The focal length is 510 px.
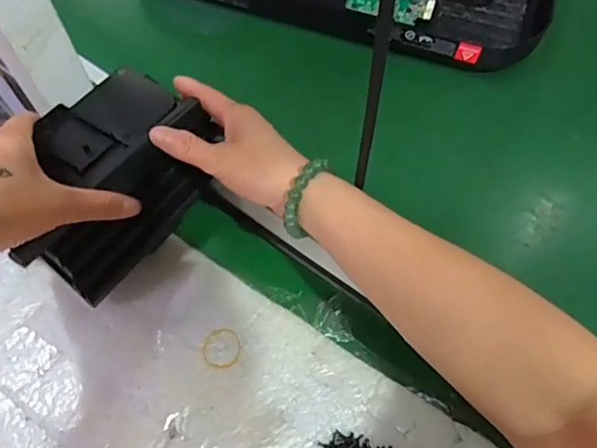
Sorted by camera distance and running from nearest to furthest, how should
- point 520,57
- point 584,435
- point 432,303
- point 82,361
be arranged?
point 584,435 < point 432,303 < point 82,361 < point 520,57

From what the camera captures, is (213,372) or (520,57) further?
(520,57)

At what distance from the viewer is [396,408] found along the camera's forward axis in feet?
1.26

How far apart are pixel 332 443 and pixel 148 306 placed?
18.2cm

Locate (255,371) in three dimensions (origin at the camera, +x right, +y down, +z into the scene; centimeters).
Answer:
(-3.3, 11.4, 39.6)

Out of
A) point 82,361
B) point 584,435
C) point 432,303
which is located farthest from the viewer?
point 82,361

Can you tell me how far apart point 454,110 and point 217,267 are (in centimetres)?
31.9

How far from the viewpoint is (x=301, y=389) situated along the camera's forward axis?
39.2 cm

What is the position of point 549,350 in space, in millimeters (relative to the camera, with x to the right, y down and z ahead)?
(133, 67, 268)

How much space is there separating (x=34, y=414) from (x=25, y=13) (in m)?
0.28

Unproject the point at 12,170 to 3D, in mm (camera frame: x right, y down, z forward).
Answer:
(-171, -32, 308)

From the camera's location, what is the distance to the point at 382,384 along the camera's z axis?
1.286ft

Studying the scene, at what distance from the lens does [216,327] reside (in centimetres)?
41.3

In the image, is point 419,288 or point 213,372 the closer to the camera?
point 419,288

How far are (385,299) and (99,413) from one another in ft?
0.75

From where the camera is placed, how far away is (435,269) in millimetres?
312

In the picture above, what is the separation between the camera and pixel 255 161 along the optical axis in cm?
35.5

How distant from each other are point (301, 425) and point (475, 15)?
48.1cm

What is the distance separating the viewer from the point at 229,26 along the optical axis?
55.6cm

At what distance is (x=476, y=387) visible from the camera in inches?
11.81

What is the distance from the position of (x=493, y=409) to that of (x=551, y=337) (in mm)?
57

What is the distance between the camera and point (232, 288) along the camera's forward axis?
0.43 metres
